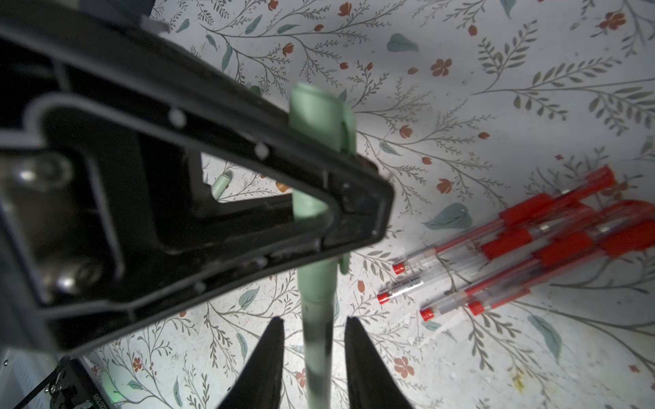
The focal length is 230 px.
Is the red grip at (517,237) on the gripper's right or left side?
right
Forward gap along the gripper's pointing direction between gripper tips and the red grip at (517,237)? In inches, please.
2.7 in
